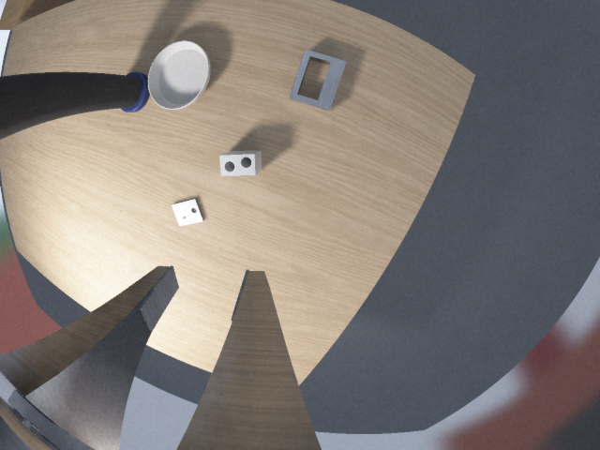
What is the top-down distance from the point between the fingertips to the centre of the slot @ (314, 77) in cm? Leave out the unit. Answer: 14.9
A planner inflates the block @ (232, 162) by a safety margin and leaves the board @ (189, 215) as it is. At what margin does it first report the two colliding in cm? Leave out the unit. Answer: 9.8
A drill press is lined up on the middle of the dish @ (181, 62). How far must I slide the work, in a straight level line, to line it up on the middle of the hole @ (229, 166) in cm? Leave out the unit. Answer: 21.0
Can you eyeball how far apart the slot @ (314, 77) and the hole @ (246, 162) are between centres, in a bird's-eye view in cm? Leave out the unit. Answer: 18.1
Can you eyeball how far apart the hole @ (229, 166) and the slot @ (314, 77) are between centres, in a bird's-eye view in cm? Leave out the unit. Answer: 20.5
